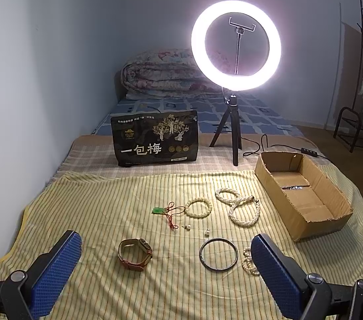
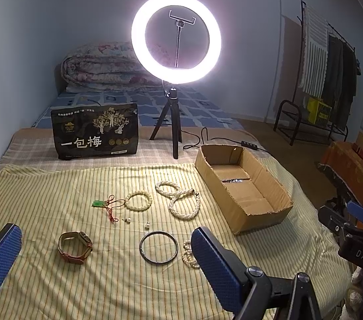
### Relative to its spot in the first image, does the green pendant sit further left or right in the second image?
left

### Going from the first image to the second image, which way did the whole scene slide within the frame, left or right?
left

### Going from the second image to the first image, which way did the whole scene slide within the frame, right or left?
right

